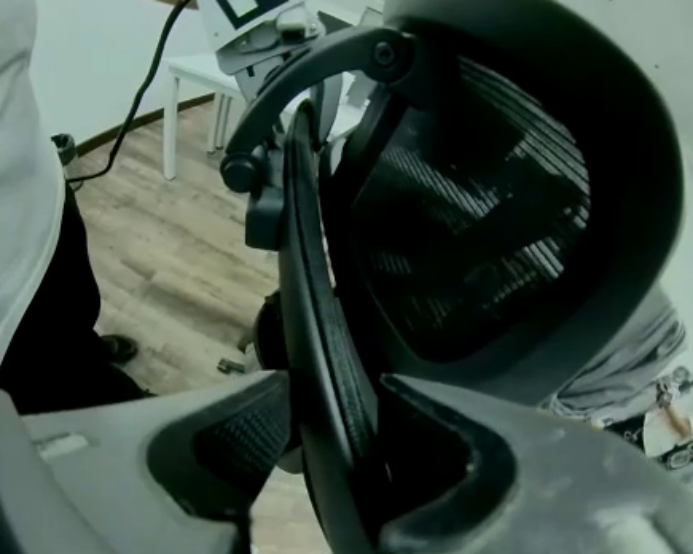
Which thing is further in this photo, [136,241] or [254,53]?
[136,241]

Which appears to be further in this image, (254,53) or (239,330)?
(239,330)

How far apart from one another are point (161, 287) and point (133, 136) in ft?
5.172

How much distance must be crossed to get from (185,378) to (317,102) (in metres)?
1.158

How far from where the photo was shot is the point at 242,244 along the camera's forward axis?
4.573 ft

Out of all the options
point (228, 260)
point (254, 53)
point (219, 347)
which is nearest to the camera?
point (254, 53)

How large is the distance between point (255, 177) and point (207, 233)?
140.8 centimetres

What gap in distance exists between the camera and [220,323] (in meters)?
1.088

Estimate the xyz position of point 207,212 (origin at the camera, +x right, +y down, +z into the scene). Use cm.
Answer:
(-90.7, -41.2, 139.3)

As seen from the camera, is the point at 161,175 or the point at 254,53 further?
the point at 161,175

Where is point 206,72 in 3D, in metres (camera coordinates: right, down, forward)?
(-0.708, -1.025, 0.850)

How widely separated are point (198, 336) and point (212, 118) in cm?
168.3

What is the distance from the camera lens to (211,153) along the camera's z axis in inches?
67.80

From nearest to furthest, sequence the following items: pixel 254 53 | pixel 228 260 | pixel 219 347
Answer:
1. pixel 254 53
2. pixel 219 347
3. pixel 228 260

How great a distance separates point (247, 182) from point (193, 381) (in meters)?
1.109

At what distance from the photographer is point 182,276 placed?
3.610ft

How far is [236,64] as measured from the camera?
0.163 metres

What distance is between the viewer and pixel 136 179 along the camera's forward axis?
123.1 centimetres

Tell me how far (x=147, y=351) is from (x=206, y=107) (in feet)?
8.939

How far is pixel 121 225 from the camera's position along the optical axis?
103.9cm

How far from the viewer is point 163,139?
155.1 cm

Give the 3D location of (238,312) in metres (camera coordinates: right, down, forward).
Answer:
(-0.552, 0.190, 1.161)

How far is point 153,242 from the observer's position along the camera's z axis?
1102 millimetres
